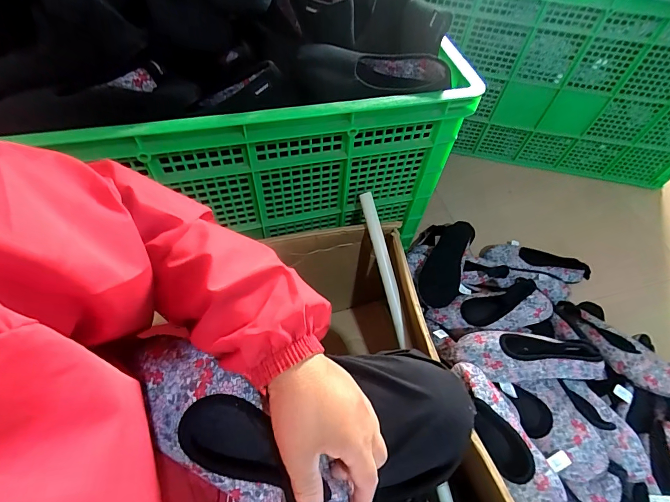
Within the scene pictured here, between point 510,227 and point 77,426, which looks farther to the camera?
point 510,227

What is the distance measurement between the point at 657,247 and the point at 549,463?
0.860 m

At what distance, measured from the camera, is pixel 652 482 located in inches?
23.79

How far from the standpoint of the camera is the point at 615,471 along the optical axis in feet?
1.888

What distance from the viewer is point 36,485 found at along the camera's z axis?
0.550 feet

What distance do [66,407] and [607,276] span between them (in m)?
1.358

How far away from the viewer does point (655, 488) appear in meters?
0.601

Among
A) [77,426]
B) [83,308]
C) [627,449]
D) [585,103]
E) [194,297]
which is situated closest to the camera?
[77,426]

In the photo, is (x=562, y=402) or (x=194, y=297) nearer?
(x=194, y=297)

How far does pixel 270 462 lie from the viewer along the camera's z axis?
0.333m

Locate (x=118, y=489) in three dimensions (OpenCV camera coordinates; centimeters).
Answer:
(-12.4, 13.7, 20.7)

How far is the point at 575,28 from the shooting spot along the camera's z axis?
2.996 feet

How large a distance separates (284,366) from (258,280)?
0.076 metres

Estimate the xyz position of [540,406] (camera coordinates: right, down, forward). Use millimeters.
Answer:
(362, 275, 635)

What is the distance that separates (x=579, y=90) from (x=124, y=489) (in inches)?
51.30

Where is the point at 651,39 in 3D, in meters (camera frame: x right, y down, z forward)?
(0.796, -0.532, 0.905)

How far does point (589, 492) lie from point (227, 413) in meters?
0.614

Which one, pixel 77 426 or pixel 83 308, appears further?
pixel 83 308

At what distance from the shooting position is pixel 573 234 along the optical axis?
1.142 meters

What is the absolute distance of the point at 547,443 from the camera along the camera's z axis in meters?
0.605

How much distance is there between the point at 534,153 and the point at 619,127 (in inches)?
9.16

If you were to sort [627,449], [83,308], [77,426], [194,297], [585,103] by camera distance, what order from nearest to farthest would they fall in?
1. [77,426]
2. [83,308]
3. [194,297]
4. [627,449]
5. [585,103]

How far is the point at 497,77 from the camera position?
40.75 inches
